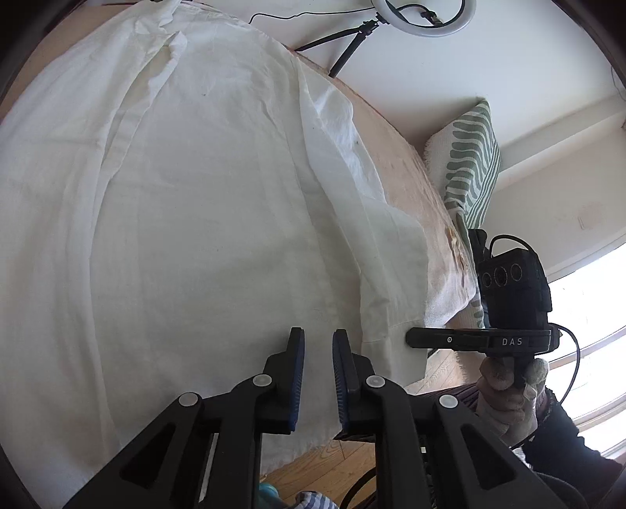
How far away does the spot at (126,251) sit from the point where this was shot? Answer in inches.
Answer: 3.3
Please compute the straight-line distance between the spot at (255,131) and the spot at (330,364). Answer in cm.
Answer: 18.6
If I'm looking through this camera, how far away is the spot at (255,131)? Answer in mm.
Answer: 169
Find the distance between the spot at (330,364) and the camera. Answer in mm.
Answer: 151
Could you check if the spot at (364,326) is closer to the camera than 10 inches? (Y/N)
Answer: Y
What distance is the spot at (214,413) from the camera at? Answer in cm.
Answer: 6.0
